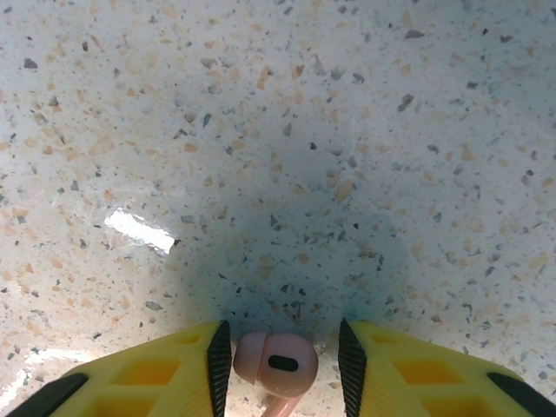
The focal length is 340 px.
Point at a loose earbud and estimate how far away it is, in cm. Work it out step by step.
Position in the image: (274, 360)
Edges: (238, 374), (315, 374)
Span in pixels = 315 - 238 = 77 px
Physical span ≈ 2.0 cm
Distance from the camera = focal length × physical span / span in pixels = 340 × 2.0 / 77 = 8.8 cm
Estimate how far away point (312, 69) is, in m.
0.08
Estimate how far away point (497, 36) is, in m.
0.07
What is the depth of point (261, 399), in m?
0.10
